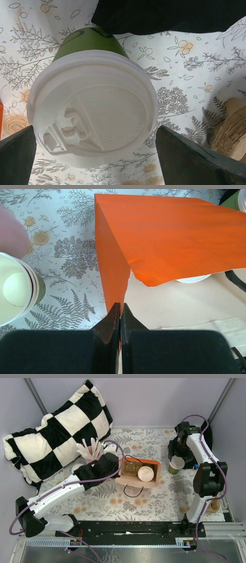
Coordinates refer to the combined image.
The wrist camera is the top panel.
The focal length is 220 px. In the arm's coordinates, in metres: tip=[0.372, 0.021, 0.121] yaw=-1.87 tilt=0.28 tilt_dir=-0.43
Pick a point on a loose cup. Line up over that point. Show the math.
Loose cup: at (93, 105)
Where the gripper would land: (95, 129)
Offset right in the image ≈ -0.001 m
Offset up in the image ≈ 0.021 m
Image right, in the arm's axes = (cos(yaw), sin(yaw)) = (cos(-1.87), sin(-1.87)) = (-0.295, -0.956)
Image up, in the arm's axes = (-sin(yaw), cos(yaw)) = (0.956, -0.295)
Move = offset right × image right + offset up × image up = -0.001 × (-0.295, -0.956) + 0.021 × (0.956, -0.295) = (0.020, -0.005) m
Target = tip + move = (0.372, 0.021) + (0.020, -0.005) = (0.392, 0.016) m
Length of the move = √(0.020² + (-0.005)²) = 0.021 m
Lined up before the move (within 0.02 m)? 0.021 ≥ 0.02, so no
